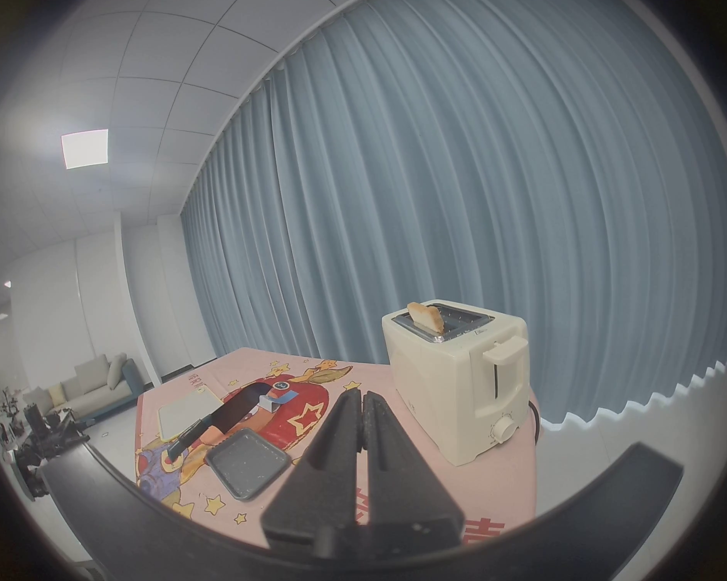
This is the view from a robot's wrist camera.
Say whether the toaster at x=456, y=380 is located less than 30 cm from the camera that shot this.
A) Yes
B) No
A)

Order the bread at x=426, y=315 and pixel x=257, y=386 by distance to the camera: which is closest?
A) the bread at x=426, y=315
B) pixel x=257, y=386
A)

Find the distance between pixel x=334, y=130 and the camera.
A) 143.3 cm
B) 88.8 cm
B)

What's the depth to pixel x=216, y=165?
A) 169.9 cm
B) 54.0 cm
C) 301.2 cm
D) 95.8 cm
A)

